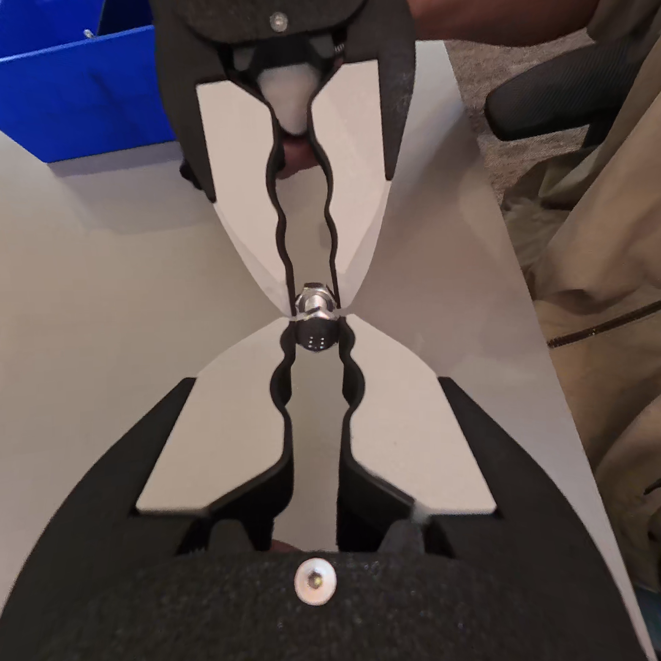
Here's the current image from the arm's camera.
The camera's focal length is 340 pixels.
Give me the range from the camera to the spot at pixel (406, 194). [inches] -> 12.0
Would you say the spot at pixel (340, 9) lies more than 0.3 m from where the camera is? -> no
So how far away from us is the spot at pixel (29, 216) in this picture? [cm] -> 35.8
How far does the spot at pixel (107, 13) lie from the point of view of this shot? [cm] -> 31.8
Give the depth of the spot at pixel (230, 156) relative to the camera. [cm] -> 13.4
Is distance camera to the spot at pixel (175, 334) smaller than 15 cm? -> no
